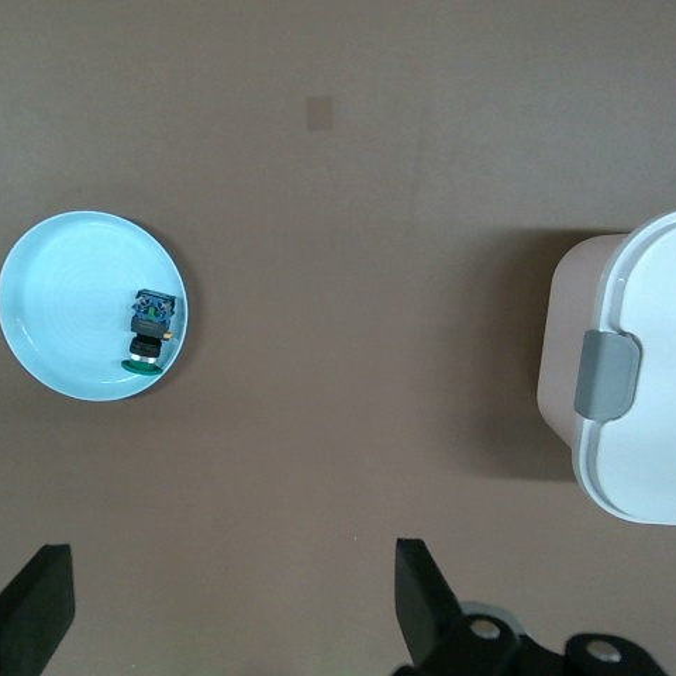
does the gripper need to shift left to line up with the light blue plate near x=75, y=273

Yes.

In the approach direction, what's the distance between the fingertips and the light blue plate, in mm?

378

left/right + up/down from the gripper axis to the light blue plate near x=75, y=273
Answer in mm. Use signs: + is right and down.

[-182, -98]

